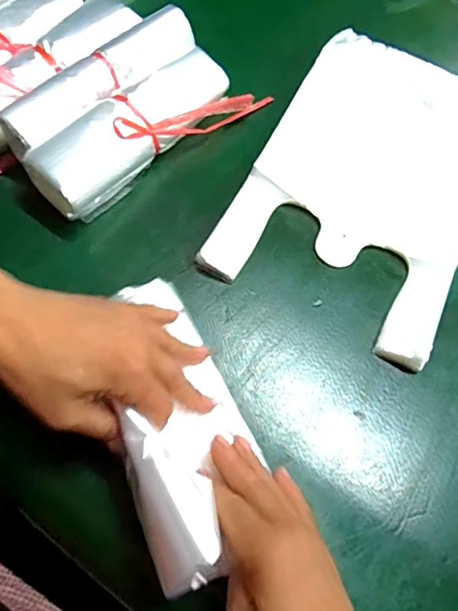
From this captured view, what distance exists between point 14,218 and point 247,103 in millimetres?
241

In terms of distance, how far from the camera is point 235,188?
0.450m

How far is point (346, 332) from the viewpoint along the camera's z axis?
408 millimetres

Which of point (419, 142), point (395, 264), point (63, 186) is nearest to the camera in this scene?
point (63, 186)

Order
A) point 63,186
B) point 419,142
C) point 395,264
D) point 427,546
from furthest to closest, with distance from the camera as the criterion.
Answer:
point 419,142
point 395,264
point 63,186
point 427,546

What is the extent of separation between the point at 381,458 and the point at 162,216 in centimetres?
26.6

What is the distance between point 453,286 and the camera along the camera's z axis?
16.73 inches

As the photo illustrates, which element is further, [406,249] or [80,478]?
[406,249]

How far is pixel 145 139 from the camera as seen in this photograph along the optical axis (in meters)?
0.424

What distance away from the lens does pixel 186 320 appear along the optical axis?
0.378m

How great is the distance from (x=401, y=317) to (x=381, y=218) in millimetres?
96

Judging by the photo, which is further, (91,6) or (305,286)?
(91,6)

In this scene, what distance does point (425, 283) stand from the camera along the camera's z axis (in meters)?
0.425

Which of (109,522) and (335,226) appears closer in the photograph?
(109,522)

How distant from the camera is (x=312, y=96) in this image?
488mm

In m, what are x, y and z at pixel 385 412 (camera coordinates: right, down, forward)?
(0.117, 0.080, 0.382)

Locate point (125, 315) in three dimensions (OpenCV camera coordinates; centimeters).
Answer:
(-6.5, 0.6, 31.5)

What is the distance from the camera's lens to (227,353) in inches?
15.51

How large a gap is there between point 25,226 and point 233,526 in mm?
298

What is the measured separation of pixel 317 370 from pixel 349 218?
0.474 feet

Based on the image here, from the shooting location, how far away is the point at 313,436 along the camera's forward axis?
372mm

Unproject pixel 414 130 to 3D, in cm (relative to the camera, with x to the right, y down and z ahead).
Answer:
(18.1, -17.1, 48.4)

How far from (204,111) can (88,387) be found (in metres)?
0.289
